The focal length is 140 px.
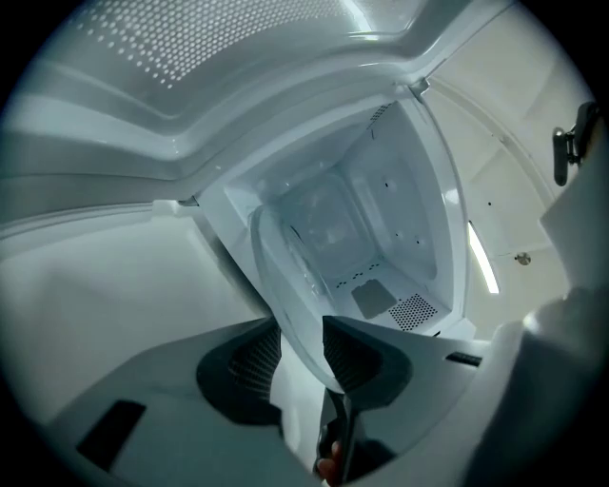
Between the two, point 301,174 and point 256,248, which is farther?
point 301,174

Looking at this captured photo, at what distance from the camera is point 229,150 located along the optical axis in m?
0.067

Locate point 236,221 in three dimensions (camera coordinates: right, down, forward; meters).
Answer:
(-0.053, -0.018, 0.103)

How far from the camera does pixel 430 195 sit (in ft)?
0.387

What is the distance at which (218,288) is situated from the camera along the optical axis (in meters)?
0.104

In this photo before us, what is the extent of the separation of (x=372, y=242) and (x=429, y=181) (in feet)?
0.839

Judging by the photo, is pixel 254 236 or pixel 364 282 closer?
pixel 254 236

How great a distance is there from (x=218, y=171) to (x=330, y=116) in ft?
0.279

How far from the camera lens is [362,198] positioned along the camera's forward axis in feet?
0.996

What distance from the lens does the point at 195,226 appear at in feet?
0.363

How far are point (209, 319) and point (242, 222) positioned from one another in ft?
0.245

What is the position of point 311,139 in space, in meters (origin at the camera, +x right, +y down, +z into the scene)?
(0.005, -0.084, 0.100)

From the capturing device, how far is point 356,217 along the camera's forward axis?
1.125ft

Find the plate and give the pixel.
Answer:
[285, 284]

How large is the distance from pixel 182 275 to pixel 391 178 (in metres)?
0.260

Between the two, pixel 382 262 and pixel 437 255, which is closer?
pixel 437 255

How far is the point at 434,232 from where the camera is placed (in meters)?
0.140

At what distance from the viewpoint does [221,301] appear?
0.329ft
